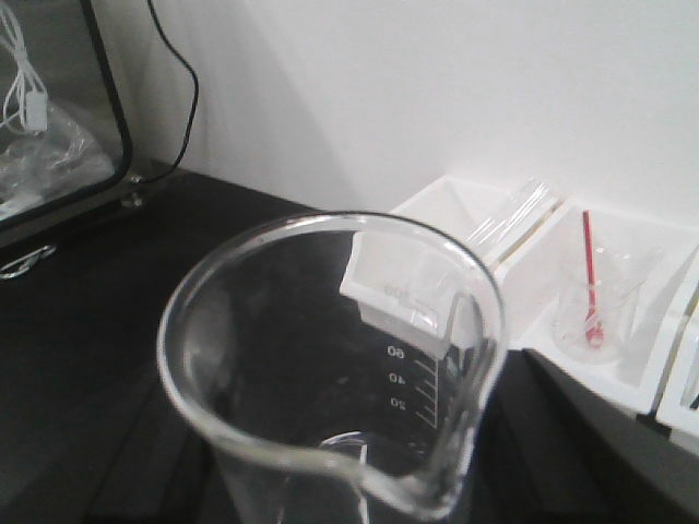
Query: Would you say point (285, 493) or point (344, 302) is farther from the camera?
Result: Point (344, 302).
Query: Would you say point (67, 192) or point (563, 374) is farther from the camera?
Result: Point (67, 192).
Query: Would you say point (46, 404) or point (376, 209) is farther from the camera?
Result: Point (376, 209).
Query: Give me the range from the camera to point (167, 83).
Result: 104 cm.
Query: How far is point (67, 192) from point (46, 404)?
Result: 41 cm.
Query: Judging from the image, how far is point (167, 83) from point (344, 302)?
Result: 102 cm.
